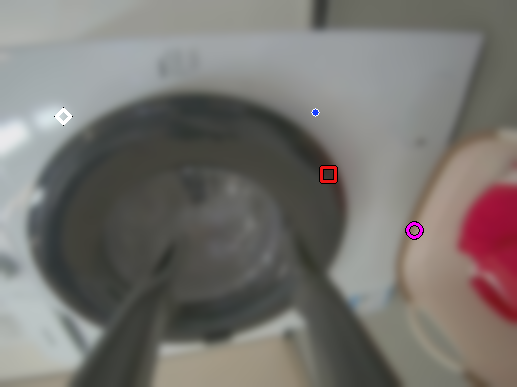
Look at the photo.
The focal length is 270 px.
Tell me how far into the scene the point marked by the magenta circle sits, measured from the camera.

The distance between the lens and the point marked by the magenta circle is 348 mm.

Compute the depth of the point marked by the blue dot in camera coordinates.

The point marked by the blue dot sits 335 mm from the camera.

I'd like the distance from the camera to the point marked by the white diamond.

The camera is separated from the point marked by the white diamond by 269 mm.

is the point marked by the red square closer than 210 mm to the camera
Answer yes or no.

No.

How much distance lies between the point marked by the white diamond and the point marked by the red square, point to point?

The distance separating the point marked by the white diamond and the point marked by the red square is roughly 319 mm.

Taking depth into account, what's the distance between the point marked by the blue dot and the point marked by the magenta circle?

The Euclidean distance from the point marked by the blue dot to the point marked by the magenta circle measures 194 mm.

